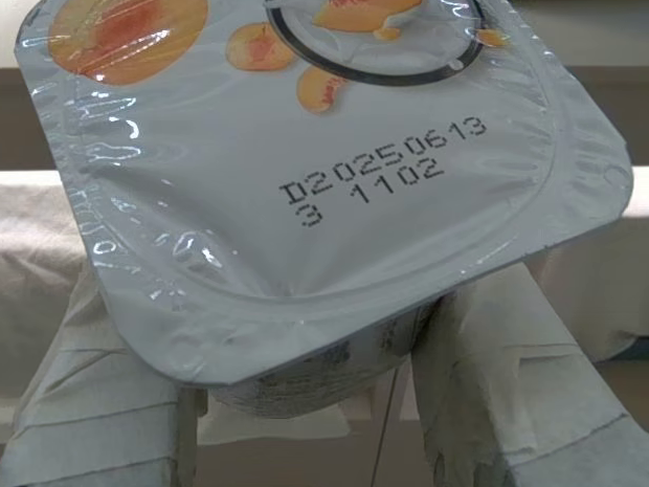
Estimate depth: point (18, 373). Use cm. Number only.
83
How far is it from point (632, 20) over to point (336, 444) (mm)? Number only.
583
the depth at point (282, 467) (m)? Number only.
0.90
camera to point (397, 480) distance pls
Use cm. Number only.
97
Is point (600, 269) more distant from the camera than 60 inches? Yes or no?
no
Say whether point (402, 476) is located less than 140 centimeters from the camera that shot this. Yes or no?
yes
